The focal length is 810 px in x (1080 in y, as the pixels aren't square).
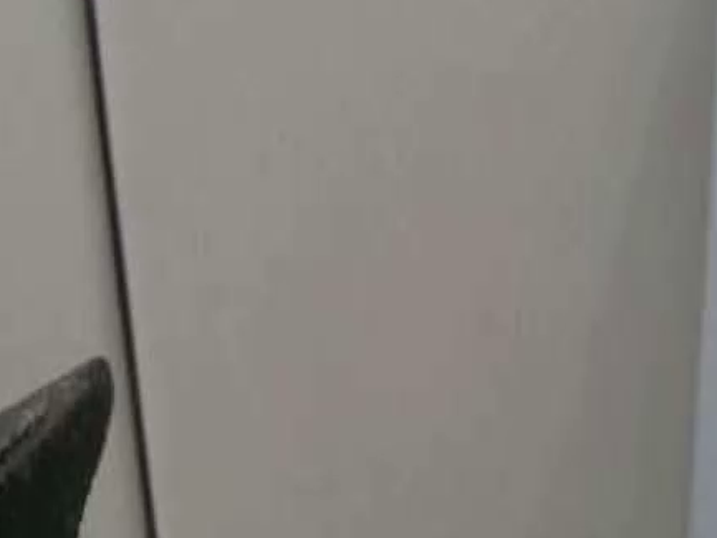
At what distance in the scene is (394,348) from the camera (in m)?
0.555

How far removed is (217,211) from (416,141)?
0.136 m

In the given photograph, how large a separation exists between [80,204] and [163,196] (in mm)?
58

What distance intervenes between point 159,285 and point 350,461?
16.2 cm

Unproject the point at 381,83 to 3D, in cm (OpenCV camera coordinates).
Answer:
(1.5, -8.6, 51.3)

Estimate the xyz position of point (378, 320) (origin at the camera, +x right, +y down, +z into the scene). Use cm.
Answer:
(1.4, 2.7, 55.0)

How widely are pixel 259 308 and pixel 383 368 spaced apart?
91 mm

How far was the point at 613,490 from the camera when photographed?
563 millimetres

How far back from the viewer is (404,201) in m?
0.528

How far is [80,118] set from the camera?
0.541m

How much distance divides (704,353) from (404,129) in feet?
0.697

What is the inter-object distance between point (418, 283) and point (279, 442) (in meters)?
0.137

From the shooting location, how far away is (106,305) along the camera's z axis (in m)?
0.571

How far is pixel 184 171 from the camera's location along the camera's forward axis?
54.1 cm

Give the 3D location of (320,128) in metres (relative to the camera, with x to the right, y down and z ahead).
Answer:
(-0.023, -0.066, 0.523)

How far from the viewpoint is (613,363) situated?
540mm

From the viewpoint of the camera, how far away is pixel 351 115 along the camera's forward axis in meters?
0.519

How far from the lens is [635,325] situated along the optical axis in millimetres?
532
